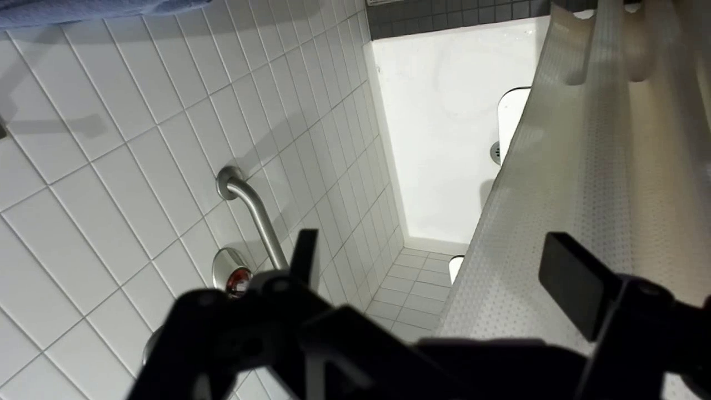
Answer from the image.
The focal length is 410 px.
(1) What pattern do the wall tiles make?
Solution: The wall tiles form a grid of rectangles with thin grout lines.
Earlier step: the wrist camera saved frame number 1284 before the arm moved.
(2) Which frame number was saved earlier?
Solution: The saved frame was number 1284.
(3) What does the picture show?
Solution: A tilted view of a shower with white tiled walls, a metal grab bar, a white shower floor and a pale curtain, with dark gripper parts in the foreground.
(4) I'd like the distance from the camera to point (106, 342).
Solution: 28.4 in
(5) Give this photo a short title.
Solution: Tiled shower with grab bar
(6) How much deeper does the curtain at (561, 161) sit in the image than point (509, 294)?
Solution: 5.8 in
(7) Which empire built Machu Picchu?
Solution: Machu Picchu was built by the Inca Empire.
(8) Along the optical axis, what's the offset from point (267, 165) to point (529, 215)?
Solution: -24.7 in
